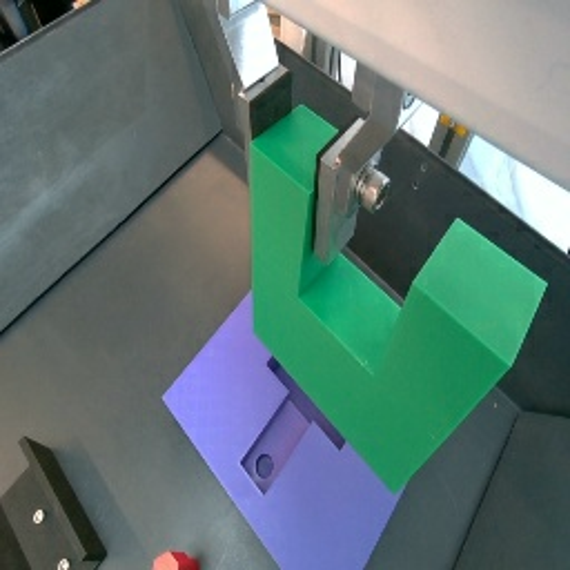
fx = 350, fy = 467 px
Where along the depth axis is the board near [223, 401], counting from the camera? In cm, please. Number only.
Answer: 37
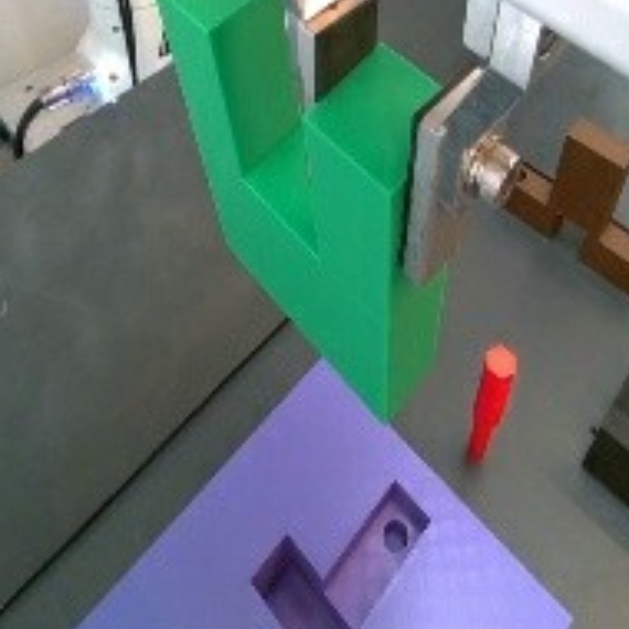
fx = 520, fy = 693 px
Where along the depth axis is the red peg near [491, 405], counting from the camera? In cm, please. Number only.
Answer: 38
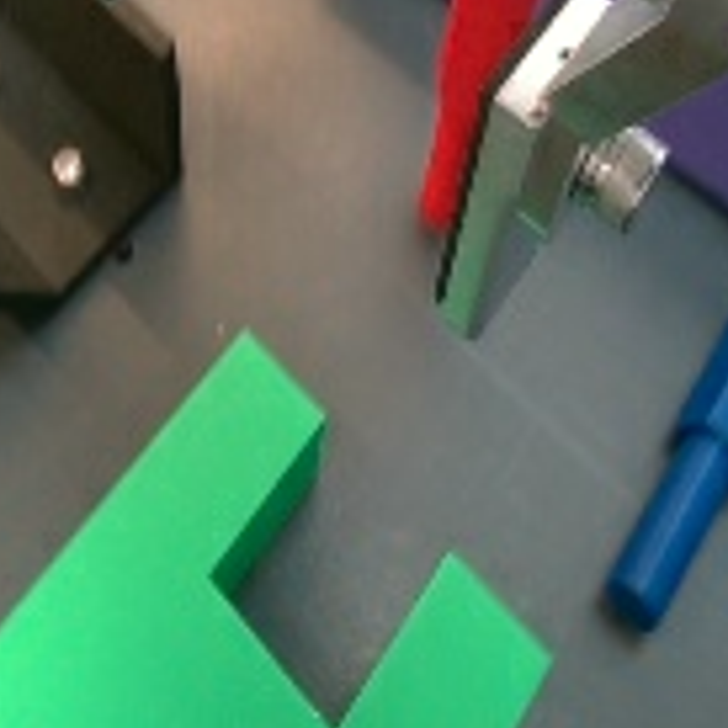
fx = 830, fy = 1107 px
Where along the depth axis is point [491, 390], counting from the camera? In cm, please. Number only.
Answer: 27
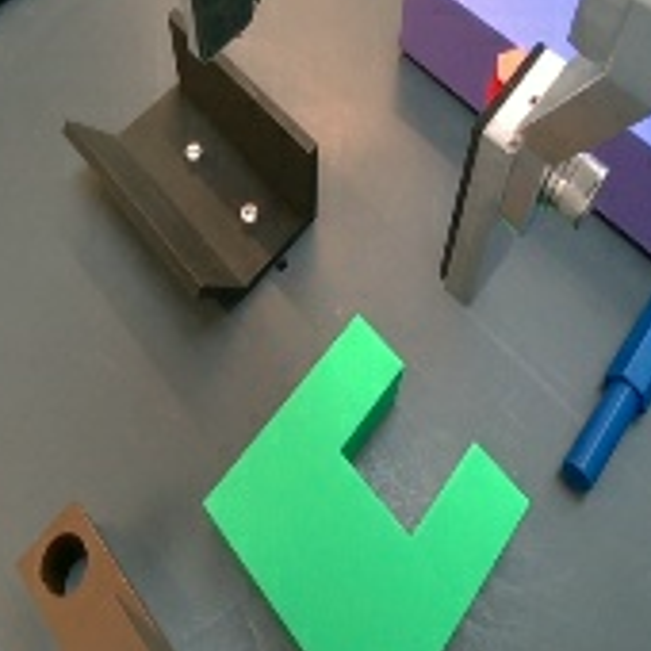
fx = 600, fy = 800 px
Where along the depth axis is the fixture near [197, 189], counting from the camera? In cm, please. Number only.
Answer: 35
